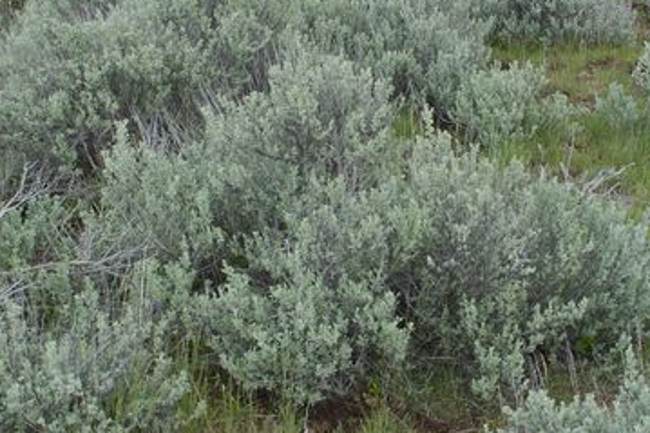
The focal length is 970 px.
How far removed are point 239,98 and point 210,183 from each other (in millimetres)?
1806

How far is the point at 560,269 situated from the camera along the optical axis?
12.1ft

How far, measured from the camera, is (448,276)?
12.0 ft

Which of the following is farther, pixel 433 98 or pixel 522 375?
pixel 433 98

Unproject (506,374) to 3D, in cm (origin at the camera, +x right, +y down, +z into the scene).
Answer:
(65, 56, 342)

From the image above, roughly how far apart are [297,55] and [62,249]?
222cm

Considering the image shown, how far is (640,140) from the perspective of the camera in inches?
232

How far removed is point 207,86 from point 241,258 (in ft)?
6.43

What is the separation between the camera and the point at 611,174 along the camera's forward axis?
5025 millimetres

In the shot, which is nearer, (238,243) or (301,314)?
(301,314)

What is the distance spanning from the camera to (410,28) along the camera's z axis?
6899 mm

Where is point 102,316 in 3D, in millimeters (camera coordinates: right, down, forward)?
(-730, 328, 3263)

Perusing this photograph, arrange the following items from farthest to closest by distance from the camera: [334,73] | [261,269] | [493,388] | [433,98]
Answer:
[433,98]
[334,73]
[261,269]
[493,388]

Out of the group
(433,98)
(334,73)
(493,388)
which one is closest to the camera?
(493,388)

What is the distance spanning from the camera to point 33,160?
5.40 meters

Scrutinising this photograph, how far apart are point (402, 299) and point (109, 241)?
4.12 feet

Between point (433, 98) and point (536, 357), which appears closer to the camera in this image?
point (536, 357)

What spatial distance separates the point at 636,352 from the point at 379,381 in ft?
3.30

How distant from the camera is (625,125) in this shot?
20.0 ft

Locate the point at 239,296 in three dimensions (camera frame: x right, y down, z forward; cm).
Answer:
(-30, 29, 352)

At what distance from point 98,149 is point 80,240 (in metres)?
1.52

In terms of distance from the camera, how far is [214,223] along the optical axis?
167 inches

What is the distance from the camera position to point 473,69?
6.60 m
